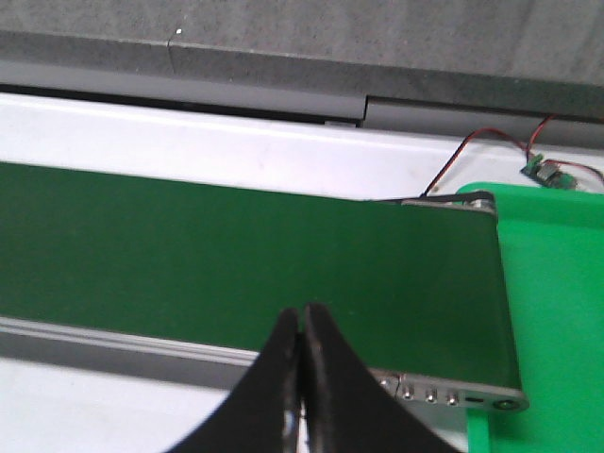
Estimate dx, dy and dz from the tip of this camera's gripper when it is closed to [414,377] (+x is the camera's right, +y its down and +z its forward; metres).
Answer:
(0.071, 0.071, 0.181)

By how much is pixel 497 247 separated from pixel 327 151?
0.772 ft

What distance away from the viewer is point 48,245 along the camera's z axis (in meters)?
0.365

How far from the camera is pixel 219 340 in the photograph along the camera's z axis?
31.5cm

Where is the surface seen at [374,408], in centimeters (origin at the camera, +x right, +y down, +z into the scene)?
(1.1, 2.9, 7.0)

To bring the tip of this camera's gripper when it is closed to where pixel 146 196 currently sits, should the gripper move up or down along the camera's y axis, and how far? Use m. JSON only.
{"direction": "up", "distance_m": 0.048}

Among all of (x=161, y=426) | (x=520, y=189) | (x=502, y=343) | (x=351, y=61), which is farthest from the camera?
(x=351, y=61)

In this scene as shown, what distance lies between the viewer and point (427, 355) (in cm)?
30.7

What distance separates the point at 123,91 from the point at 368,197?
343mm

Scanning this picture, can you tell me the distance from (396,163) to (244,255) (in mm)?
244

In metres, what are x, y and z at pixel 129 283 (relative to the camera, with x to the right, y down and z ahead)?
(-0.124, 0.050, 0.343)

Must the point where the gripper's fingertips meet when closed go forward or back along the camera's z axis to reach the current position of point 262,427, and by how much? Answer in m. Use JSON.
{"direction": "back", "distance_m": 0.051}

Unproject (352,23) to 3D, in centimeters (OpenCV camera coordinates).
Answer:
(6.3, -22.5, 54.6)

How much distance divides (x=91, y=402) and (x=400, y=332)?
23.7cm

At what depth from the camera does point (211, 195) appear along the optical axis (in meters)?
0.400

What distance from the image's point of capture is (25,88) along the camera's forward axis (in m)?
0.615

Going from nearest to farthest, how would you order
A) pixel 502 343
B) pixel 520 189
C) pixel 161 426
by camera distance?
pixel 502 343 → pixel 161 426 → pixel 520 189

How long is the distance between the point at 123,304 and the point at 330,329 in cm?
27.2

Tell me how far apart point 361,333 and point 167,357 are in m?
0.134

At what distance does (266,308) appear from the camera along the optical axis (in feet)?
1.085

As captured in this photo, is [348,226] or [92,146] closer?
[348,226]

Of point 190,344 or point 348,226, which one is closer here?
point 190,344

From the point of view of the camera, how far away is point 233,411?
0.070 metres

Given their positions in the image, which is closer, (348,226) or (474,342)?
(474,342)

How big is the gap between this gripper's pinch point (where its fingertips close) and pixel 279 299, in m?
0.221

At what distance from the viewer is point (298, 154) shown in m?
0.539

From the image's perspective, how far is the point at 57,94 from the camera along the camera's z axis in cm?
61.5
